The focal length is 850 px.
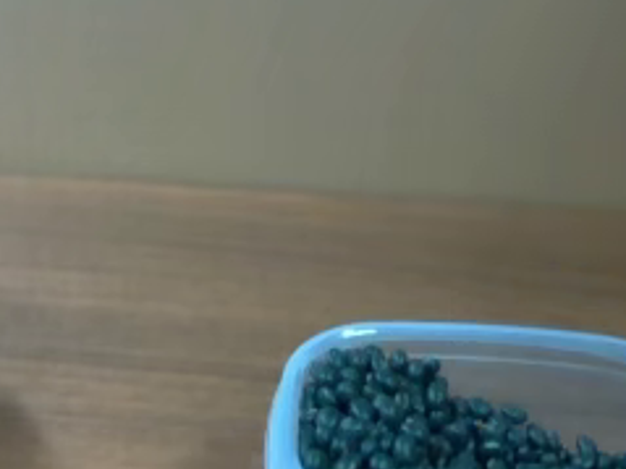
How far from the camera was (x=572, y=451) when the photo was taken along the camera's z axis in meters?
0.34

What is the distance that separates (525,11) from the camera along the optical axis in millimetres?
572

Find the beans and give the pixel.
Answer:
(480, 454)

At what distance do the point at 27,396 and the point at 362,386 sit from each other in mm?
180

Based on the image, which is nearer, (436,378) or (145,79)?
(436,378)

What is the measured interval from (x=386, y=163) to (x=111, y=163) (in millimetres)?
204

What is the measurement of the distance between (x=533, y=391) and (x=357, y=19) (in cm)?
32.3

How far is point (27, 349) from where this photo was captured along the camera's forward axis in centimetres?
43.6

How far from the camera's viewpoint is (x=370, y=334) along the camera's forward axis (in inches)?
13.09

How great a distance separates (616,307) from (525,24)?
0.662 ft

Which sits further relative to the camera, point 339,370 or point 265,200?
point 265,200

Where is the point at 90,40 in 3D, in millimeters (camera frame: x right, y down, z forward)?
(-156, -136, 592)

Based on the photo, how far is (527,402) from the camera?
0.34 meters

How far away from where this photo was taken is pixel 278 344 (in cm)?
45.4

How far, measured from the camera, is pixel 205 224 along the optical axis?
1.886 ft

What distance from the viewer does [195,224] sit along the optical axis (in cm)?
57.4

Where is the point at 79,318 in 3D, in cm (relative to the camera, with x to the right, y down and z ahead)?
(-12.8, 4.6, 46.4)

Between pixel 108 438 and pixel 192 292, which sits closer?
pixel 108 438
